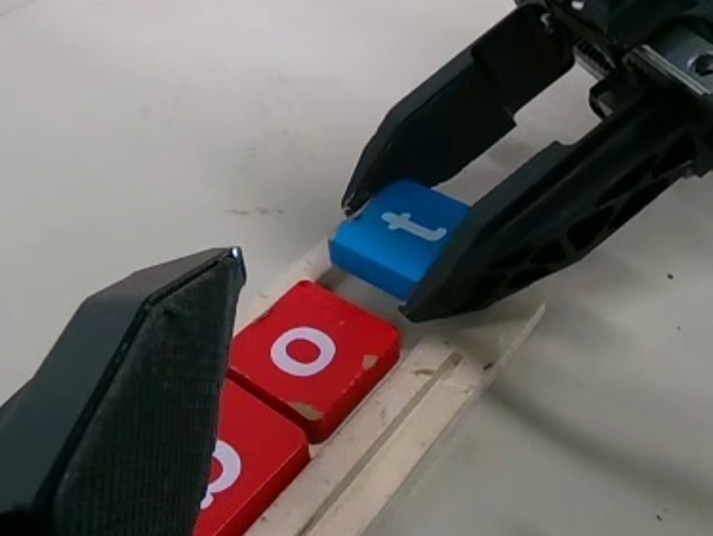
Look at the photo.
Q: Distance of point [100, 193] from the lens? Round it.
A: approx. 23 cm
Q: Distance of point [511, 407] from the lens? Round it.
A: approx. 17 cm
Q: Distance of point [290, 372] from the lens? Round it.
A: approx. 17 cm
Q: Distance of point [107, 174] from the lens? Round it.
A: approx. 24 cm
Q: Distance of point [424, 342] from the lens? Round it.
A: approx. 18 cm
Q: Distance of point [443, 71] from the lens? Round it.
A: approx. 20 cm
